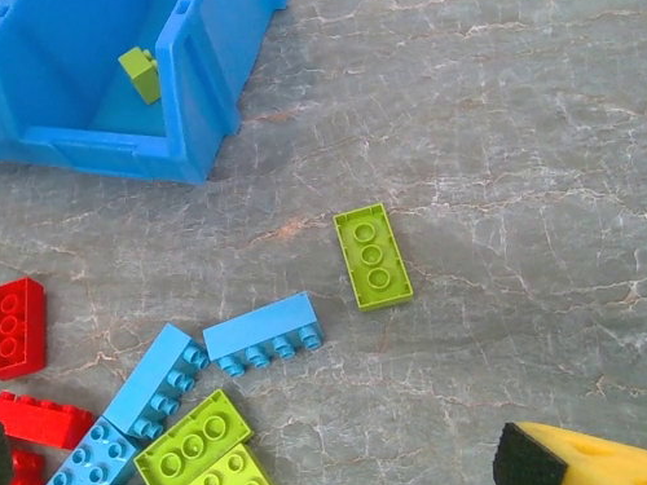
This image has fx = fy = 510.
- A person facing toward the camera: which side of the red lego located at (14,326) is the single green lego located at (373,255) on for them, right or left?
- Left
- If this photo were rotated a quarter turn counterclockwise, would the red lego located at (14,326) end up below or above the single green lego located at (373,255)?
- Below
